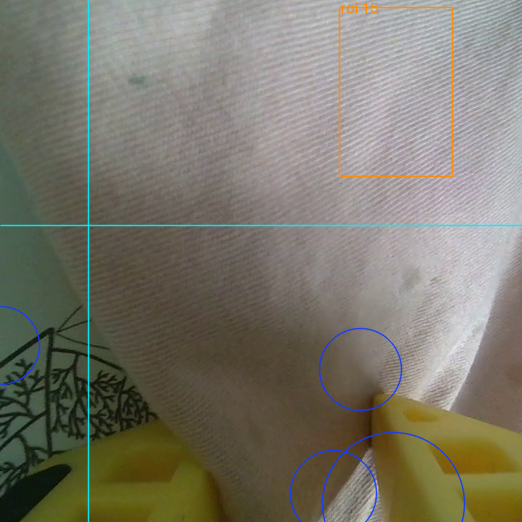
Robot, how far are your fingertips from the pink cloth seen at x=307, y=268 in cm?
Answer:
3.2 centimeters
